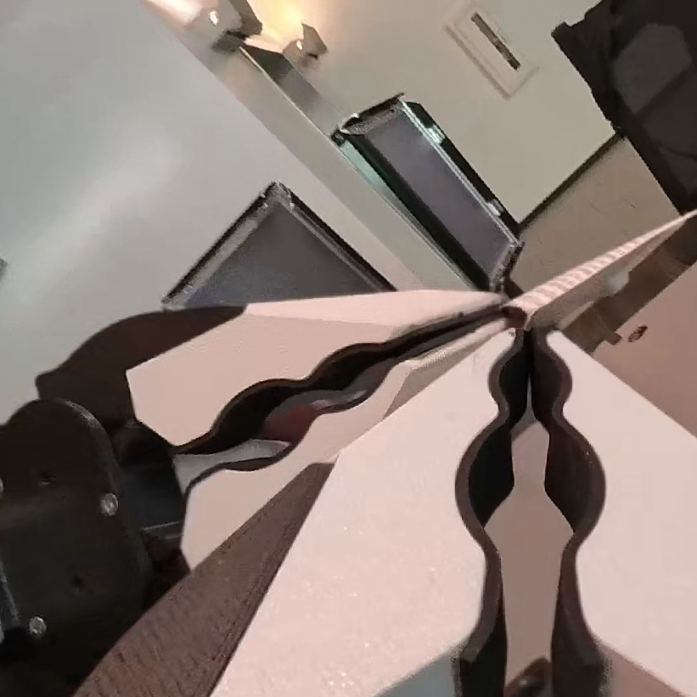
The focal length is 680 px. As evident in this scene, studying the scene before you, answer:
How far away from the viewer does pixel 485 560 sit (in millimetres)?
76

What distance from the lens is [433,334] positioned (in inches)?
6.23

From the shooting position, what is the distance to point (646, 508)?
0.079 metres

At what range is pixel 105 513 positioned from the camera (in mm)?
196

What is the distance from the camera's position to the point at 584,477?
9.0cm

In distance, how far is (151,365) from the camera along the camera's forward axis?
0.196 meters

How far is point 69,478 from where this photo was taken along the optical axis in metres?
0.203
